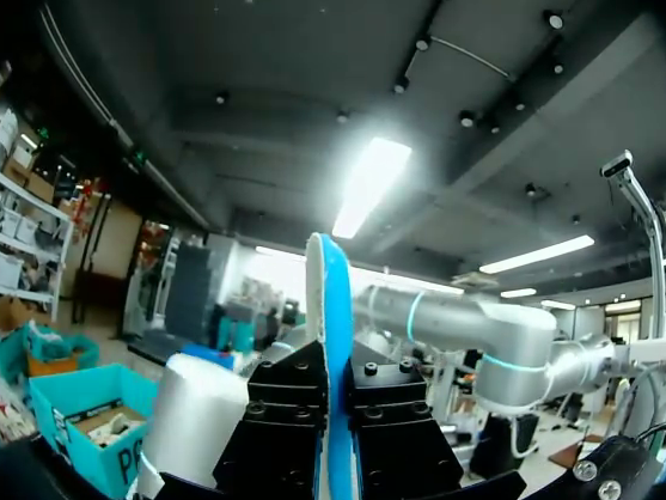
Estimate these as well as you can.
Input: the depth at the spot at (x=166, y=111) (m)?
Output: 2.072 m.
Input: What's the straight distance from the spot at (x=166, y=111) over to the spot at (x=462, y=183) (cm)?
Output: 321.4 cm.
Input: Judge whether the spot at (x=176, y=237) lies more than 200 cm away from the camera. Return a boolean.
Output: True
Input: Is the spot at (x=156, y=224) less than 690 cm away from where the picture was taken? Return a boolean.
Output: True
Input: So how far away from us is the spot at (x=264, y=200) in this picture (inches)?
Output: 150.4 in.
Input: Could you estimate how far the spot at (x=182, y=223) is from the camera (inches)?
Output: 159.5 in.
